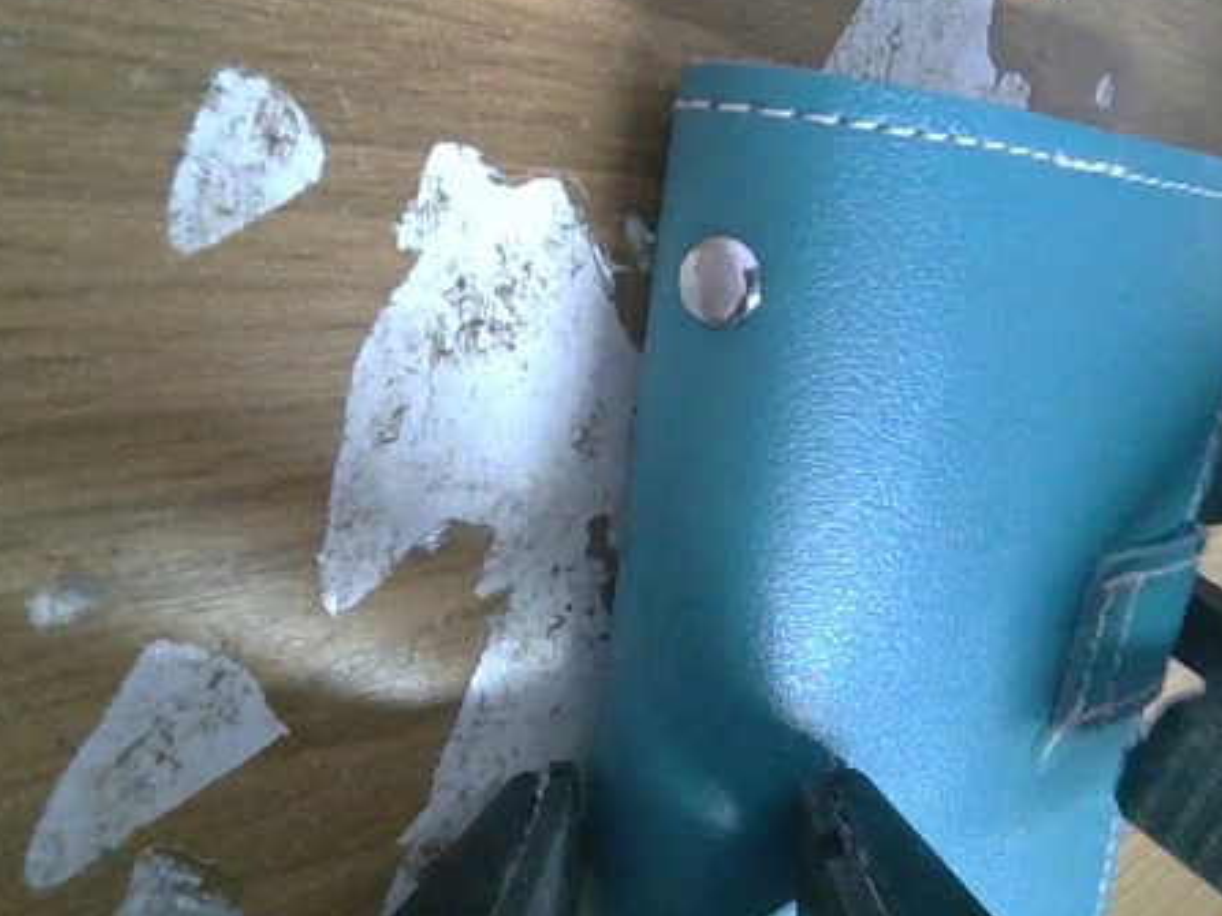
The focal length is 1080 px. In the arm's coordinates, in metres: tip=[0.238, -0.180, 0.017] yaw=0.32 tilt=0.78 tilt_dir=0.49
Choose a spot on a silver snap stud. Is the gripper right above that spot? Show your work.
Silver snap stud: pixel (723, 277)
Going straight down, the gripper lands at: (685, 836)
Offset right in the image ≈ 0.002 m
Offset up in the image ≈ 0.050 m
Image right, in the arm's axes = (cos(yaw), sin(yaw)) = (cos(0.32), sin(0.32)) = (0.949, 0.315)
Image up, in the arm's axes = (-sin(yaw), cos(yaw)) = (-0.315, 0.949)
Move = offset right · image right + offset up · image up = 0.002 · (0.949, 0.315) + 0.050 · (-0.315, 0.949) = (-0.014, 0.048) m
Goal = tip + move = (0.238, -0.180) + (-0.014, 0.048) = (0.224, -0.132) m
Distance to move = √((-0.014)² + 0.048²) = 0.050 m
Lined up (within 0.02 m)? 0.050 ≥ 0.02, so no
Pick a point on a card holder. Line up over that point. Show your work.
Card holder: pixel (928, 471)
Going straight down, the gripper lands at: (685, 836)
Offset right in the image ≈ 0.018 m
Offset up in the image ≈ 0.032 m
Image right, in the arm's axes = (cos(yaw), sin(yaw)) = (cos(0.32), sin(0.32)) = (0.949, 0.315)
Image up, in the arm's axes = (-sin(yaw), cos(yaw)) = (-0.315, 0.949)
Move = offset right · image right + offset up · image up = 0.018 · (0.949, 0.315) + 0.032 · (-0.315, 0.949) = (0.007, 0.036) m
Goal = tip + move = (0.238, -0.180) + (0.007, 0.036) = (0.245, -0.144) m
Distance to move = √(0.007² + 0.036²) = 0.037 m
Lined up before moving (within 0.02 m)? 0.037 ≥ 0.02, so no
